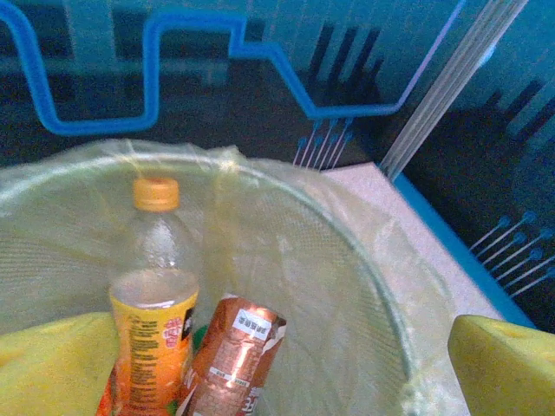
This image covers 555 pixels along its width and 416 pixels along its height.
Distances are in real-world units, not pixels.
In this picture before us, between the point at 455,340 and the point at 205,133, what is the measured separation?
0.47 meters

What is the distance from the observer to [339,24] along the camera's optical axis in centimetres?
46.3

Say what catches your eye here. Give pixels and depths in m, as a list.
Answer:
- bin (373, 287): 0.217 m

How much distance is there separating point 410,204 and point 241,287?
1.904 ft

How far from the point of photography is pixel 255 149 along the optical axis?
1.907 ft

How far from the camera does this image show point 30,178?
7.56 inches

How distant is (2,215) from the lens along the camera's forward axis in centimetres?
18.2

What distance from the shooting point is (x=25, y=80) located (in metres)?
0.34

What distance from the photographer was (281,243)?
27.2 centimetres

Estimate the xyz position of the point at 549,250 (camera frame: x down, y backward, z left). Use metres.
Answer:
(0.074, -0.565, -0.461)

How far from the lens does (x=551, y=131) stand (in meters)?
0.53

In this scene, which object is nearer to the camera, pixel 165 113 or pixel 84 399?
pixel 84 399

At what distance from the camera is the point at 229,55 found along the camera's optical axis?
0.43 meters

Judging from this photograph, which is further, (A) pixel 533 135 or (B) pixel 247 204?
(A) pixel 533 135

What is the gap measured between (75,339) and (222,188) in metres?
0.18

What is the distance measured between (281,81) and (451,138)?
0.40 meters

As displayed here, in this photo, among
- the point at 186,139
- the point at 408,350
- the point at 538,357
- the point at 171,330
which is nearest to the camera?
the point at 538,357

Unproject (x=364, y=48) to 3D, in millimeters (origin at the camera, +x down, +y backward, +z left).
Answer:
(-243, -514, -134)
